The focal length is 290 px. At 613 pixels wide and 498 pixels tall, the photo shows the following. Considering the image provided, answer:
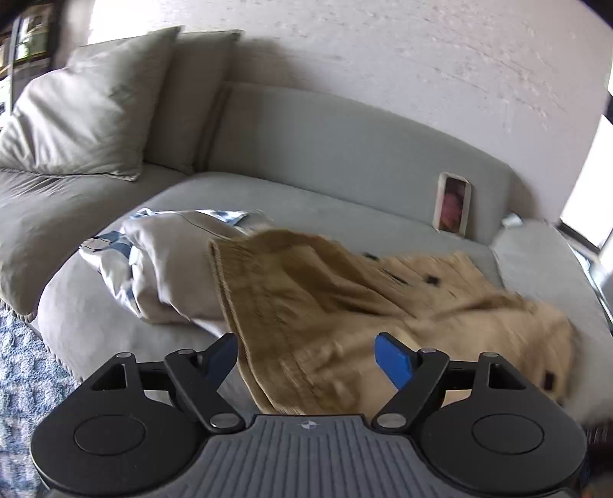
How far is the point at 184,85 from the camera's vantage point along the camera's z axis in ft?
1.997

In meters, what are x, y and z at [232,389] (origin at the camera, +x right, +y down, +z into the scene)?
(-0.078, 0.120, 0.264)

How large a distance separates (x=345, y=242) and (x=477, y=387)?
49.0 centimetres

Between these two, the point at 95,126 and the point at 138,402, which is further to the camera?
the point at 95,126

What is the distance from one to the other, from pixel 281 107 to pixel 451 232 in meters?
0.569

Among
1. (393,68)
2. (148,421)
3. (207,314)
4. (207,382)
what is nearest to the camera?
(148,421)

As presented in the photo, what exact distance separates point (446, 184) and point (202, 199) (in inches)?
23.64

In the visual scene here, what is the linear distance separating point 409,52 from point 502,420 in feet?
2.884

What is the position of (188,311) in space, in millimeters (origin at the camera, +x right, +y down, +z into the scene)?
(-124, 42, 273)

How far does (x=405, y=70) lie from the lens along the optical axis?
62.8 centimetres

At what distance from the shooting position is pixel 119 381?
0.249ft

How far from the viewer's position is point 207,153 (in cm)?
74.4

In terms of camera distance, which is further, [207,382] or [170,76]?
[170,76]

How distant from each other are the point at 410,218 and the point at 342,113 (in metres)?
0.335

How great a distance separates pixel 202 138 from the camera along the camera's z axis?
71.8cm

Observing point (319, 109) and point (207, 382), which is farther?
point (319, 109)

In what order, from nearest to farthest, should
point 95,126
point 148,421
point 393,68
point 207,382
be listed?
point 148,421
point 207,382
point 95,126
point 393,68

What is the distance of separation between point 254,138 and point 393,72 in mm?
446

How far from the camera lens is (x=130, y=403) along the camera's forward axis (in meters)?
0.059

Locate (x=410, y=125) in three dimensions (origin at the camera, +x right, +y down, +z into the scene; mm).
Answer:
(269, -386, 654)

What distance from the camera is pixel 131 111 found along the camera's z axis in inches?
21.28

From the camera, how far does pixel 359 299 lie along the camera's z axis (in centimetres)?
37.0

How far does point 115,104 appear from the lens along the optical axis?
0.514 meters
